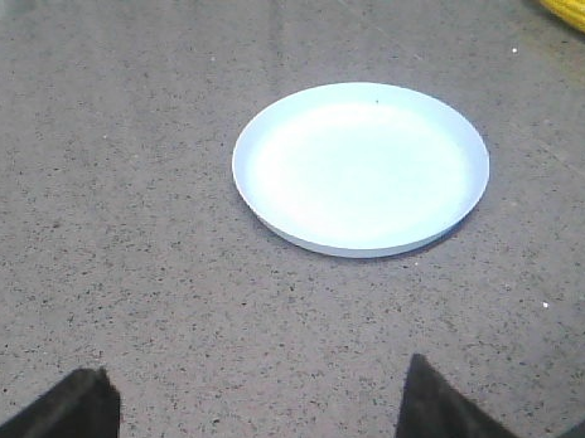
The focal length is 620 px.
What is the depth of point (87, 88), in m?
0.564
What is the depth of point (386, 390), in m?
0.348
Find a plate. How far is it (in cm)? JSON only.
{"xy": [353, 169], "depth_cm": 46.2}
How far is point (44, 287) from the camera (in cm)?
41.5
